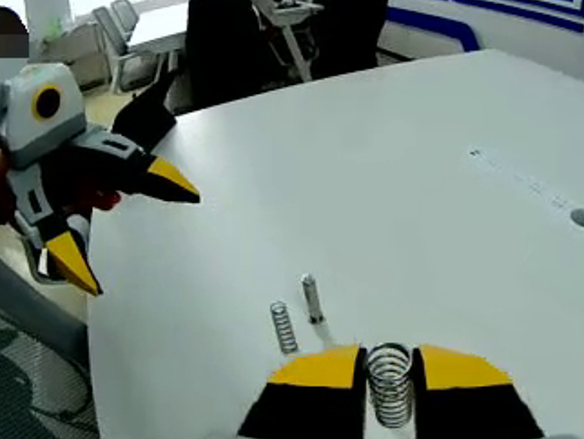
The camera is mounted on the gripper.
Operator: Find the real distance, not the image one, between the surface at (508, 17) and the surface at (205, 285). [inches]
Robot: 103.9 in.
Operator: Find the real distance, not the image one, between the surface at (256, 273) and the surface at (116, 370). [inches]
Robot: 7.5 in.
Operator: Find the real distance, not the image one, between the surface at (465, 17) and the surface at (262, 127). [inches]
Robot: 100.2 in.
Operator: Tell me if the surface at (256, 273) is nearer to the camera than 30 in. Answer yes or no.
Robot: Yes.
Operator: depth of the surface at (465, 17)
[inches]
Robot: 94.3 in.
Operator: In terms of distance from the camera, by what margin does the surface at (262, 127) exceed the surface at (205, 285) (inches)?
Robot: 11.9 in.
Operator: Compute the depth of the surface at (116, 370) in camera coordinates. [inches]
Robot: 13.1 in.
Operator: How far into the scene is the surface at (508, 17), counting from the camera (inches)?
Robot: 79.4 in.
